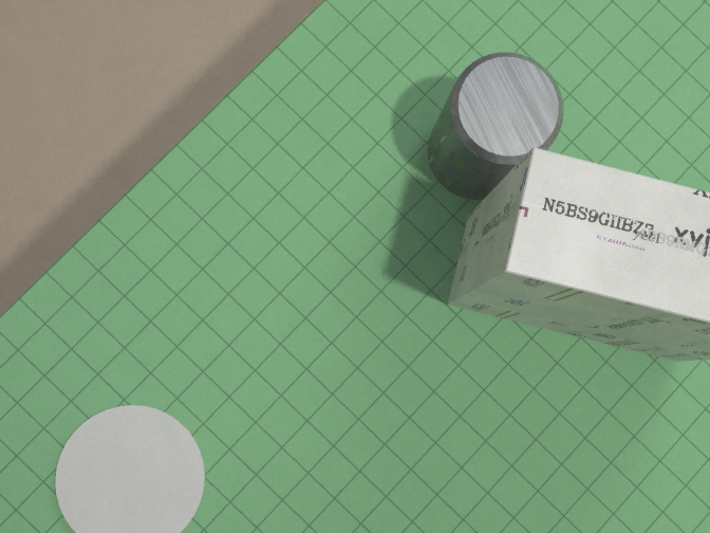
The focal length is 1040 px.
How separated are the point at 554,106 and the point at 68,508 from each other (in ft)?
1.28

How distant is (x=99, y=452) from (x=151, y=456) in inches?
1.29

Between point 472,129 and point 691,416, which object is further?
point 691,416

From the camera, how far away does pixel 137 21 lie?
1.41 meters

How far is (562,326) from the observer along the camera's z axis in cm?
66.0

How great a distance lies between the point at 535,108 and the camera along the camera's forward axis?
1.939ft

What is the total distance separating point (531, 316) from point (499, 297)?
0.203 ft

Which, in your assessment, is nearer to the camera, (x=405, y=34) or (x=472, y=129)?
(x=472, y=129)

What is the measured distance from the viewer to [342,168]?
2.317ft

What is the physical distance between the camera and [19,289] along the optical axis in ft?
4.47

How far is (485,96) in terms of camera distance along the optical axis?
590mm

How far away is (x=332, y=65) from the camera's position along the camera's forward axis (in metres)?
0.71

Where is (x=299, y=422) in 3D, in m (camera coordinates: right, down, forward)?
(-0.036, 0.102, 0.686)

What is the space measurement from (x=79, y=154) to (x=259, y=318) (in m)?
0.78

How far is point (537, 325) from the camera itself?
0.69m

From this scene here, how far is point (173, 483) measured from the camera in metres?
0.67

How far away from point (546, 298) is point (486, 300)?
0.08 m

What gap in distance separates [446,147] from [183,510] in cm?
28.5

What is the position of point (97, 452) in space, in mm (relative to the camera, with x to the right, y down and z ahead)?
(-164, 119, 674)

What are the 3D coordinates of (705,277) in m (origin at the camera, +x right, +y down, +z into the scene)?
(0.169, 0.005, 0.497)
